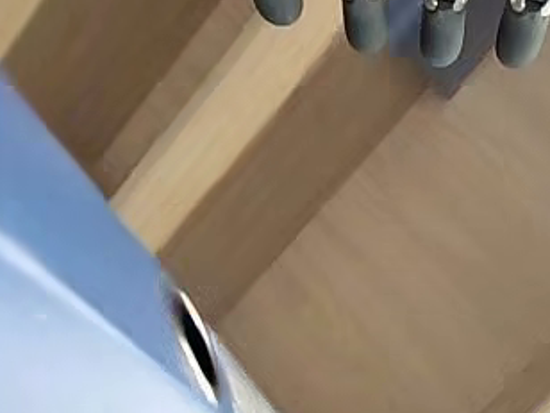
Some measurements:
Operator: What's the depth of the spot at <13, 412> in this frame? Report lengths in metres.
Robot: 0.114
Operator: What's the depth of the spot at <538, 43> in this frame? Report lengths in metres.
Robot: 0.157
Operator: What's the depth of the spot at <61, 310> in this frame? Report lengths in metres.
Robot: 0.096
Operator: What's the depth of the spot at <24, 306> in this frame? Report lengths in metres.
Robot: 0.094
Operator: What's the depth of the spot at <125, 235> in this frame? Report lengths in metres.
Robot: 0.130
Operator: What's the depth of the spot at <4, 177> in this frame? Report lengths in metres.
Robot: 0.092
